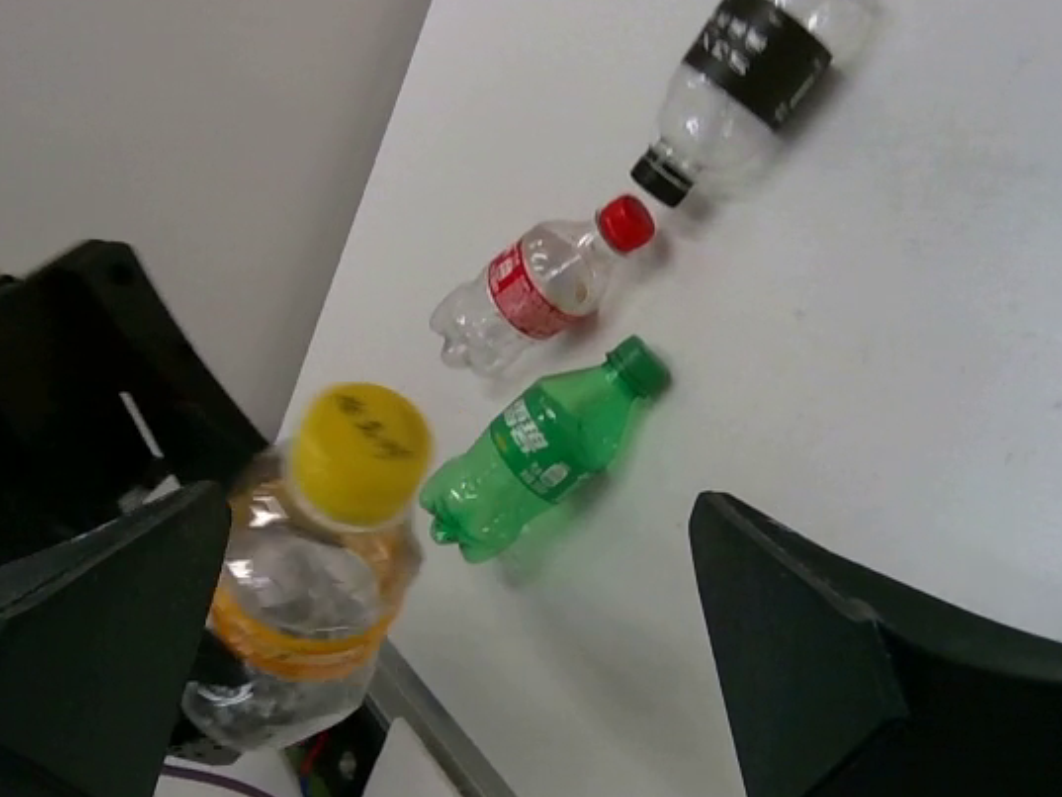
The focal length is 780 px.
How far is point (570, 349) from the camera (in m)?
0.495
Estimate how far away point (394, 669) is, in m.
0.567
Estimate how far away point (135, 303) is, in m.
0.263
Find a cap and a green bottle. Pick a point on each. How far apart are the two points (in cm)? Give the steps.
Cap: pixel (360, 443), depth: about 19.0 cm
Green bottle: pixel (558, 434), depth: about 41.7 cm
Offset in the image plane: about 6.8 cm
Depth offset = 41.7 - 19.0 = 22.7 cm
Total distance = sqrt(offset in the image plane^2 + depth offset^2) = sqrt(6.8^2 + 22.7^2) = 23.7 cm
